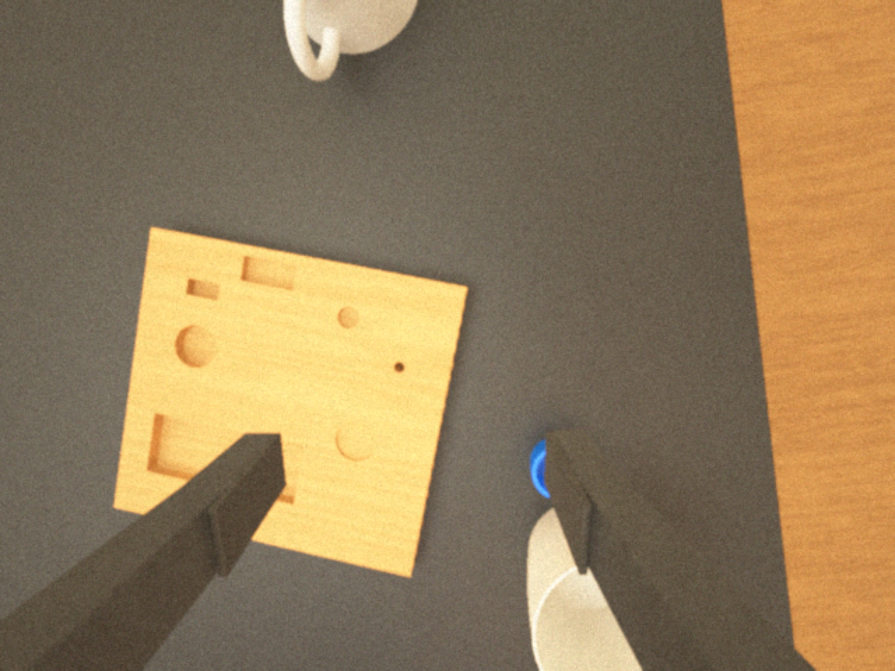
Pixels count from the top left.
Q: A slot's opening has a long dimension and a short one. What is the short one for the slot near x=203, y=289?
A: 1.1 cm
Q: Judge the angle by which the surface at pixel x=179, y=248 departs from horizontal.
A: 0 deg
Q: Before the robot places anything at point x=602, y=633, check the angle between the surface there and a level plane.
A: 84 deg
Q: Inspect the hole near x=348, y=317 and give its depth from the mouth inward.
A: 0.5 cm
